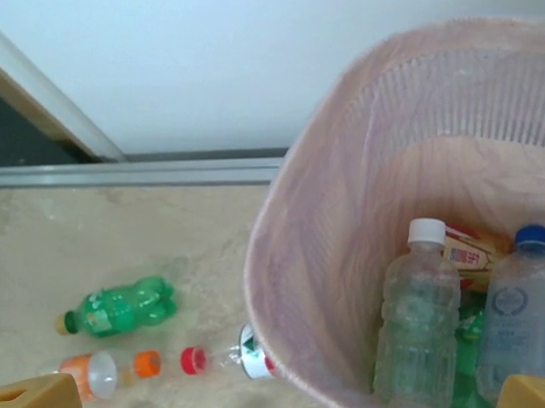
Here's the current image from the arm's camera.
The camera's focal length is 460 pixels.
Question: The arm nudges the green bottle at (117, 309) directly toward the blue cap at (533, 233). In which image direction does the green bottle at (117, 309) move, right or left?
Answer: Right

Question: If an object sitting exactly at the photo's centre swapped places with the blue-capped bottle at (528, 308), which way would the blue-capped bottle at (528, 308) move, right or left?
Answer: Left

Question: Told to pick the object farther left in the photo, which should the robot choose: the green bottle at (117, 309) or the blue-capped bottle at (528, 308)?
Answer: The green bottle

